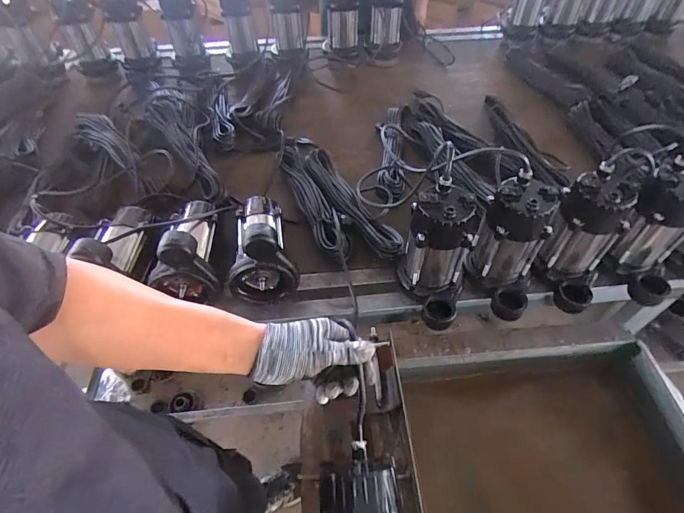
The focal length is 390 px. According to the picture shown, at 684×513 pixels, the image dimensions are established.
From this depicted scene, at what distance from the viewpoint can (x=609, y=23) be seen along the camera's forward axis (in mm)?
1200

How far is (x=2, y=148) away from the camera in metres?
0.914

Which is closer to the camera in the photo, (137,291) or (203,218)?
(137,291)

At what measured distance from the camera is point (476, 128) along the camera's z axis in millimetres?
1049

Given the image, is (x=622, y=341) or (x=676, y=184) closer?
(x=676, y=184)

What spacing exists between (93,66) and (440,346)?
1246mm

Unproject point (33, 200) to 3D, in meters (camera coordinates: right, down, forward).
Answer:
(-0.568, -0.104, 0.712)

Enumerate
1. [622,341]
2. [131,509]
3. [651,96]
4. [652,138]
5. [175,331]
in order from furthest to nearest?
[651,96] → [652,138] → [622,341] → [175,331] → [131,509]

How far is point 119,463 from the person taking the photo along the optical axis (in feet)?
0.877

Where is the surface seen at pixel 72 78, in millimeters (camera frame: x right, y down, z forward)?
(-818, -541, 1173)

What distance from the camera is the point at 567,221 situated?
61.8 centimetres

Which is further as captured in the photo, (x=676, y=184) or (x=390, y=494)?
(x=676, y=184)

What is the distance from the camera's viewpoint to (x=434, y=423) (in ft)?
2.364

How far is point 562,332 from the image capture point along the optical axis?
675mm

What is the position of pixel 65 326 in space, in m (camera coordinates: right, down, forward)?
(-0.265, 0.067, 0.371)

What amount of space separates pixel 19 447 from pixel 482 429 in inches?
27.92

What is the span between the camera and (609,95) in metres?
0.995

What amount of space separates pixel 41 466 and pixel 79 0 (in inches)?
49.43

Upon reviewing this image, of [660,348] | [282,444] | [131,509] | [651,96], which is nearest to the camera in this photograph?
[131,509]

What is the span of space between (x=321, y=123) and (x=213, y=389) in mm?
962

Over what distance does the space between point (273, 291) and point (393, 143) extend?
513 millimetres

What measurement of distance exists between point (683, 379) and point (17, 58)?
91.77 inches

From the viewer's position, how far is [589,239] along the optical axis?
0.633m
